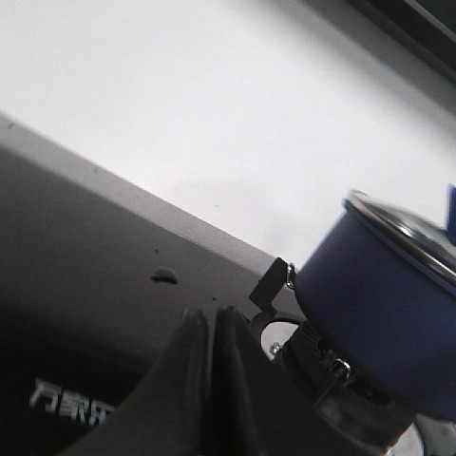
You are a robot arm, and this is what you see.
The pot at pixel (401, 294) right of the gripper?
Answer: Yes.
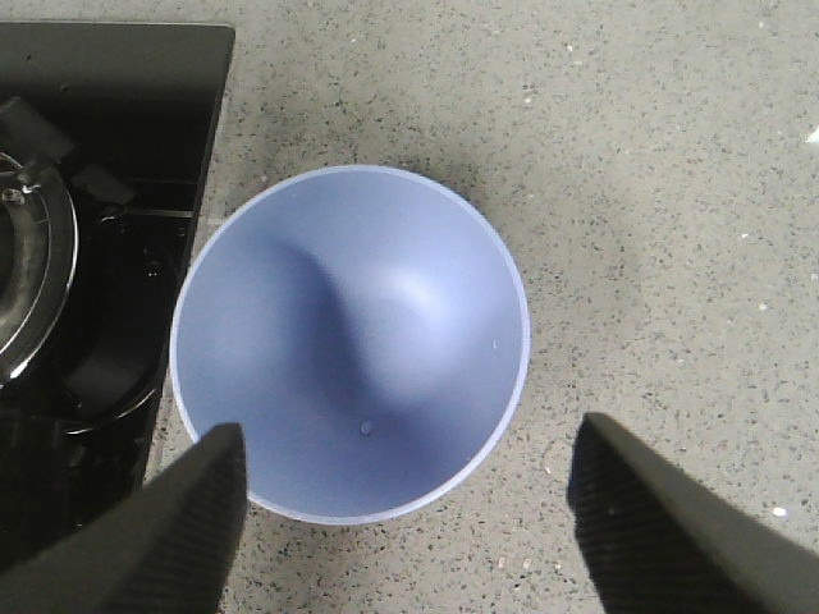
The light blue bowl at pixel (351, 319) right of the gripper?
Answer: No.
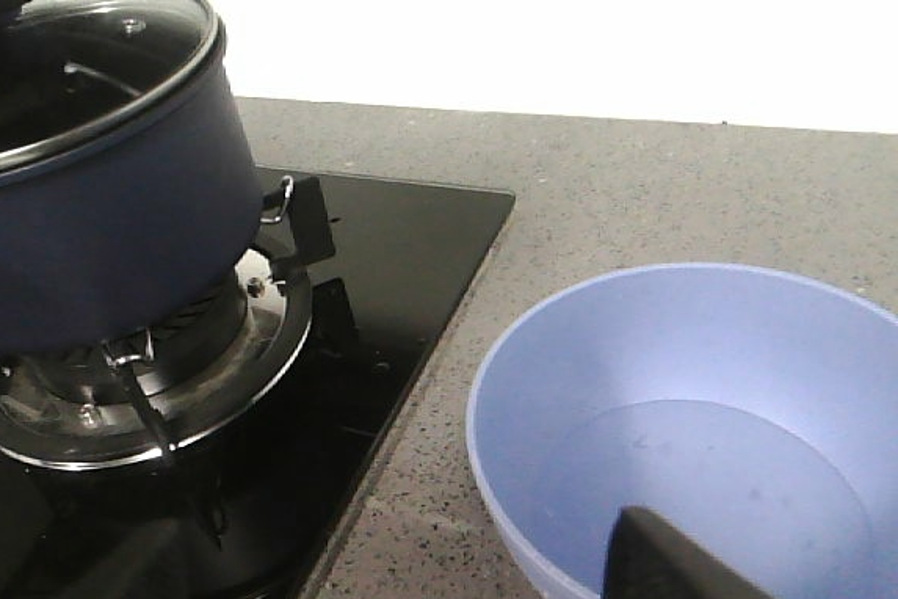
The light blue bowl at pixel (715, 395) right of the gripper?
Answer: Yes.
